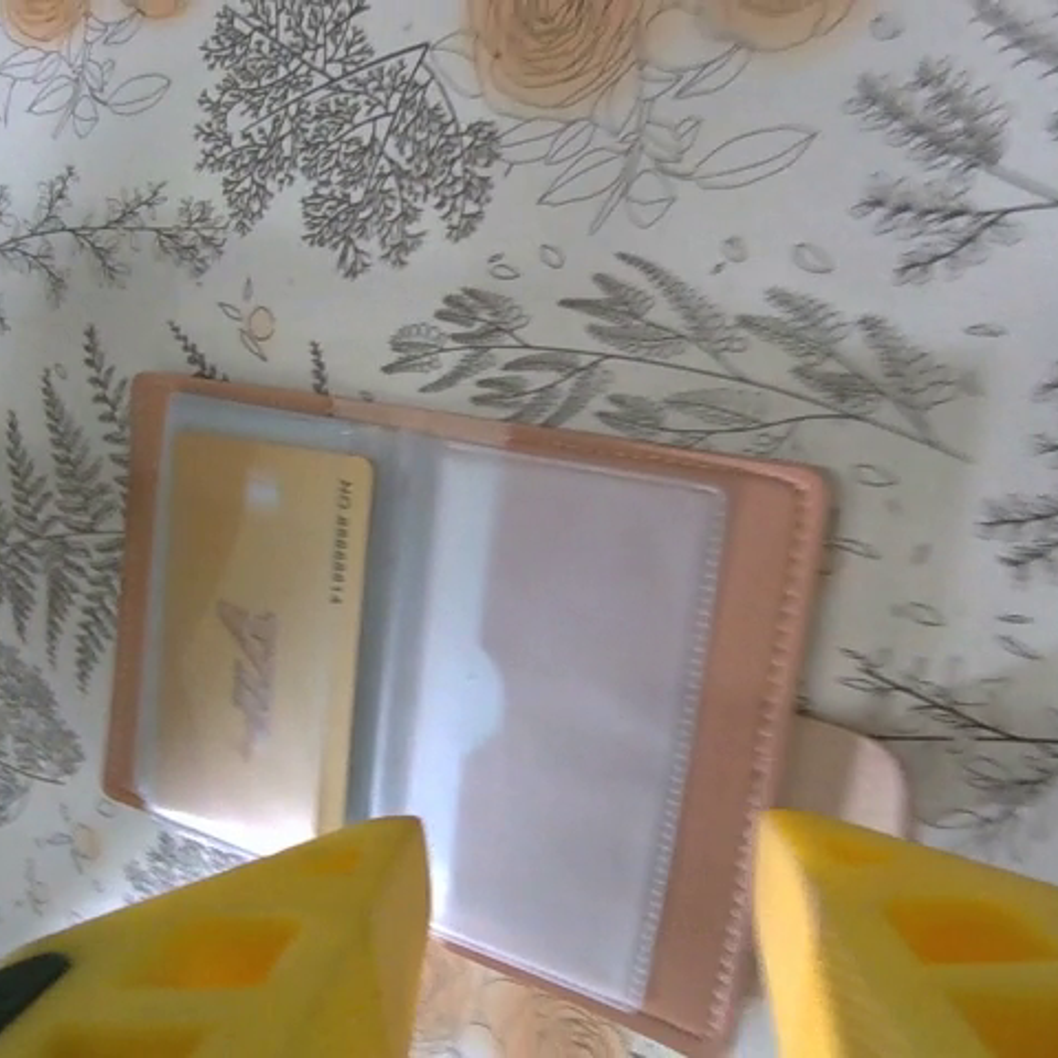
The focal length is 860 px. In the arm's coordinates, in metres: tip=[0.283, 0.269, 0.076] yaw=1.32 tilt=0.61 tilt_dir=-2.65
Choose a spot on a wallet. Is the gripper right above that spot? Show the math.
Wallet: pixel (519, 638)
Where the gripper would land: (735, 734)
Offset right in the image ≈ -0.038 m
Offset up in the image ≈ 0.015 m
Image right, in the arm's axes = (cos(yaw), sin(yaw)) = (cos(1.32), sin(1.32)) = (0.248, 0.969)
Image up, in the arm's axes = (-sin(yaw), cos(yaw)) = (-0.969, 0.248)
Move = offset right * image right + offset up * image up = -0.038 * (0.248, 0.969) + 0.015 * (-0.969, 0.248) = (-0.024, -0.033) m
Target = tip + move = (0.283, 0.269) + (-0.024, -0.033) = (0.259, 0.236) m
Length of the move = sqrt((-0.024)^2 + (-0.033)^2) = 0.041 m
Lined up (within 0.02 m)? 0.041 >= 0.02, so no
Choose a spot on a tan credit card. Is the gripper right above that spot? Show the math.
Tan credit card: pixel (270, 519)
Where the gripper would land: (735, 734)
Offset right in the image ≈ -0.097 m
Offset up in the image ≈ 0.038 m
Image right, in the arm's axes = (cos(yaw), sin(yaw)) = (cos(1.32), sin(1.32)) = (0.248, 0.969)
Image up, in the arm's axes = (-sin(yaw), cos(yaw)) = (-0.969, 0.248)
Move = offset right * image right + offset up * image up = -0.097 * (0.248, 0.969) + 0.038 * (-0.969, 0.248) = (-0.061, -0.085) m
Target = tip + move = (0.283, 0.269) + (-0.061, -0.085) = (0.222, 0.184) m
Length of the move = sqrt((-0.061)^2 + (-0.085)^2) = 0.105 m
Lined up (within 0.02 m)? 0.105 >= 0.02, so no
